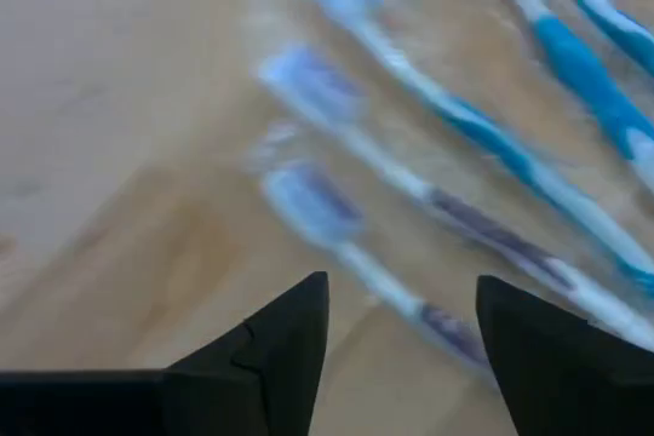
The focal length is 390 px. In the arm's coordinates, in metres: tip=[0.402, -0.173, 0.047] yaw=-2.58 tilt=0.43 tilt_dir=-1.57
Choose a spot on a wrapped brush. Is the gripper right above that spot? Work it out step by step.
Wrapped brush: pixel (354, 262)
Going straight down, the gripper lands at: (346, 261)
Error right in the picture ≈ 0.004 m
Error up in the picture ≈ 0.000 m
Picture right, in the arm's axes = (cos(yaw), sin(yaw)) = (cos(-2.58), sin(-2.58)) = (-0.846, -0.533)
Picture up, in the arm's axes = (-sin(yaw), cos(yaw)) = (0.533, -0.846)
Move = error right · picture right + error up · picture up = 0.004 · (-0.846, -0.533) + 0.000 · (0.533, -0.846) = (-0.003, -0.002) m
Goal = tip + move = (0.402, -0.173) + (-0.003, -0.002) = (0.399, -0.175) m
Distance to move = √((-0.003)² + (-0.002)²) = 0.004 m
Lined up (within 0.02 m)? 0.004 < 0.02, so yes
